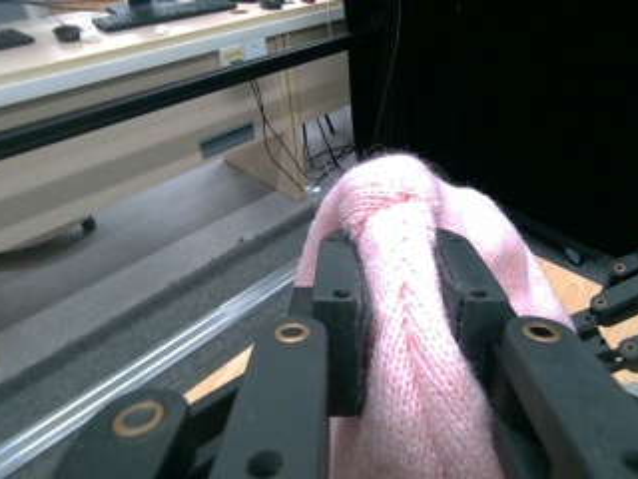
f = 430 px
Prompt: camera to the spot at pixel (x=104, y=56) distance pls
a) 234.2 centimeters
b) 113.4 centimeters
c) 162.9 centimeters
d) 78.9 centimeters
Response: b)

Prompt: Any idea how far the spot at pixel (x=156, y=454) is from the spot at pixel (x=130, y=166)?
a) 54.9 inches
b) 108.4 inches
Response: a)

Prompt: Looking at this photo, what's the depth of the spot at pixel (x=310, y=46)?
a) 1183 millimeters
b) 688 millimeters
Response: a)

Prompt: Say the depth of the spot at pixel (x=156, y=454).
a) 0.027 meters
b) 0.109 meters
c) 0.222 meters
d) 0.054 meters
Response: d)

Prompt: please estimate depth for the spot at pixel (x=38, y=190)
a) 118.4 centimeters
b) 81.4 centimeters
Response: a)

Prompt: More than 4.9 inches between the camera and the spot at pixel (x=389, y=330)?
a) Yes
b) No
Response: b)

